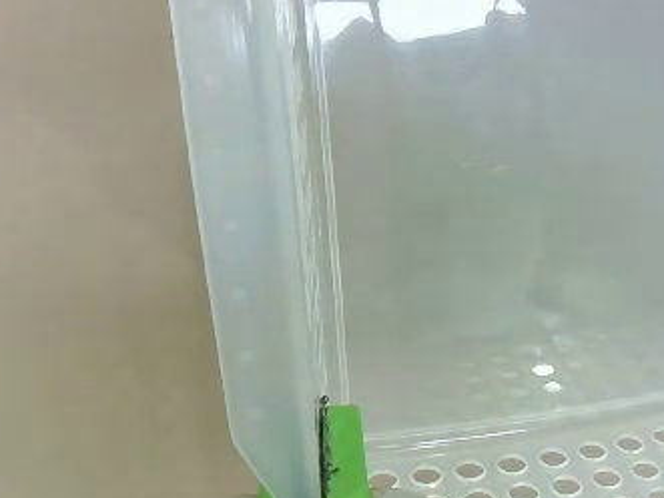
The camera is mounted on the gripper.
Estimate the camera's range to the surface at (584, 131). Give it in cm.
Maybe 18.7 centimetres.
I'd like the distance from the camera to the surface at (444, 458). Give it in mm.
It's 197 millimetres away.
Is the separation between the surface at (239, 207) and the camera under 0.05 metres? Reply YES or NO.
NO
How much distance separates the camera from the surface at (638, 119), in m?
0.184 metres from the camera.
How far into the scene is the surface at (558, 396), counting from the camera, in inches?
The depth is 8.2 inches.
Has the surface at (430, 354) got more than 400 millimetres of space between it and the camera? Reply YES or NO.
NO
